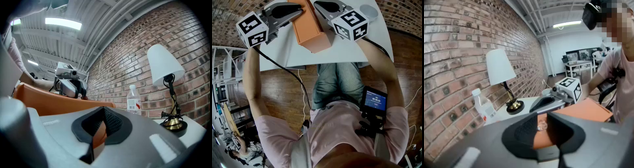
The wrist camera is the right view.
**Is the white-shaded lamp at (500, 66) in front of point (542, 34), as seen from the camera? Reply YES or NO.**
YES

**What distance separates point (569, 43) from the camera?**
2.27 m

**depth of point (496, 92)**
0.46 m

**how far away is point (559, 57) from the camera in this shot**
2.62 m

